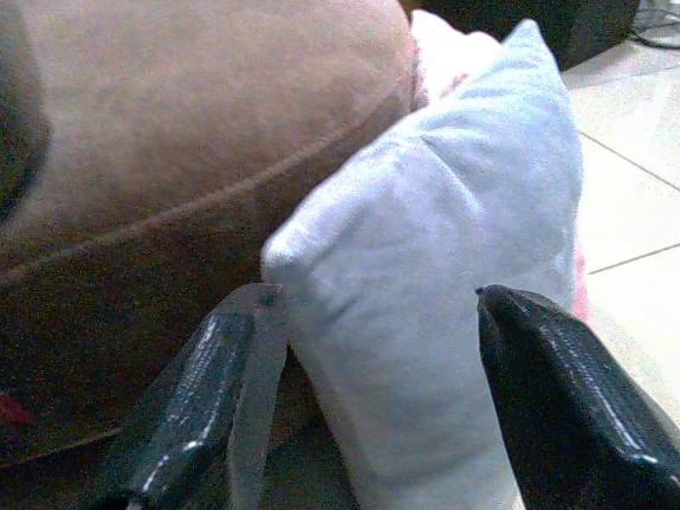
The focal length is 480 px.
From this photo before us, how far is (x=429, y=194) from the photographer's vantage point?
0.216m

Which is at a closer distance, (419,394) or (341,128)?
(419,394)

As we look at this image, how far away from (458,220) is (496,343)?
0.444ft

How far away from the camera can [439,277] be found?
213 mm

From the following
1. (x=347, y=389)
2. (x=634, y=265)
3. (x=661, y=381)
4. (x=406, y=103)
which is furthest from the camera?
(x=634, y=265)

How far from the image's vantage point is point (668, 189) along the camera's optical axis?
0.830 metres

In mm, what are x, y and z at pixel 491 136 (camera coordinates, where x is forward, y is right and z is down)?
(238, 75, -59)

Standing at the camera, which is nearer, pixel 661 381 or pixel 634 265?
pixel 661 381

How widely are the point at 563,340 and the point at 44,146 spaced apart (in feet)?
0.860

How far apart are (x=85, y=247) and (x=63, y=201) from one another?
0.99 inches

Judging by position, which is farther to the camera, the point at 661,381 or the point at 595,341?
the point at 661,381

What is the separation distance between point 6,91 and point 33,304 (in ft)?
0.331

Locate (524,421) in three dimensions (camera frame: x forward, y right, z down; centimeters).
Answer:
(7.7, 3.0, 2.7)

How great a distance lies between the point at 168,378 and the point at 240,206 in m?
0.209

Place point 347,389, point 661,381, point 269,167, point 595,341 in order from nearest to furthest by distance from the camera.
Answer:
1. point 595,341
2. point 347,389
3. point 269,167
4. point 661,381

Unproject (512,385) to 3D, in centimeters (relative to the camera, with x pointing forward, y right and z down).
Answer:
(8.2, 2.9, 2.2)

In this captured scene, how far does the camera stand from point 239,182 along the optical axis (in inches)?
10.56

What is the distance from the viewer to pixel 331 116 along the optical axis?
29.8 centimetres

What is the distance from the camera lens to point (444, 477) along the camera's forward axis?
27.4 centimetres

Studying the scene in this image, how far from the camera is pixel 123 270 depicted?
0.255m

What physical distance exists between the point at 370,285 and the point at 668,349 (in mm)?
552

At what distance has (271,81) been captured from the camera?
11.43 inches

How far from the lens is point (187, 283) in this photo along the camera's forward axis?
27.6 cm
